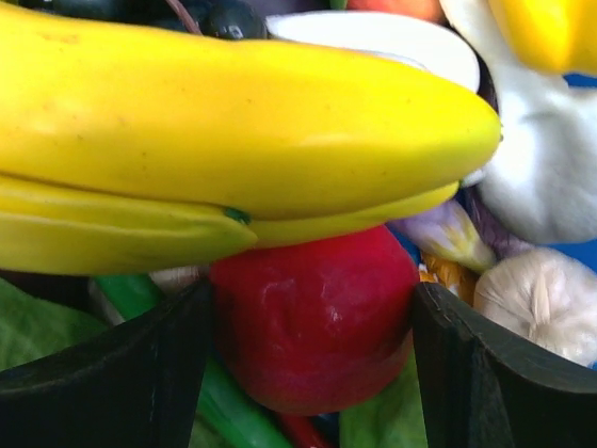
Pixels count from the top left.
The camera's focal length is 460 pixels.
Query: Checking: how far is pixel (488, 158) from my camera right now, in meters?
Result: approximately 0.093 meters
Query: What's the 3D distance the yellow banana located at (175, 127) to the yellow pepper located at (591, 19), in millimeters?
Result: approximately 118 millimeters
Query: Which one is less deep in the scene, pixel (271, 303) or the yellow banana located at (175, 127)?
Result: the yellow banana located at (175, 127)
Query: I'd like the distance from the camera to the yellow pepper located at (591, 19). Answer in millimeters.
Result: approximately 120 millimeters
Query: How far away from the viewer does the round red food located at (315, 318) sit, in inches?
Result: approximately 4.9 inches
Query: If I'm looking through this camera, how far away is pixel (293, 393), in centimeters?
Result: approximately 13.3 centimeters
